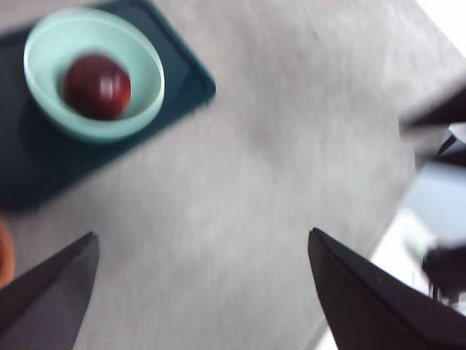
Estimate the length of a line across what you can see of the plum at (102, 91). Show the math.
Real span ≈ 6.1 cm
Edges: (69, 68), (126, 108)
Apparent span = √((126 - 69)² + (108 - 68)²) = 70 px
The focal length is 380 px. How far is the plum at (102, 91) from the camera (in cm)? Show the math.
Distance = focal length × real span / apparent span = 380 × 6.1 / 70 = 33.1 cm
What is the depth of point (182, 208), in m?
0.38
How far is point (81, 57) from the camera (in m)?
0.35
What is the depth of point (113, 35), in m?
0.38
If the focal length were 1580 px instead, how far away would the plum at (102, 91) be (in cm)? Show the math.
Distance = focal length × real span / apparent span = 1580 × 6.1 / 70 = 137.7 cm
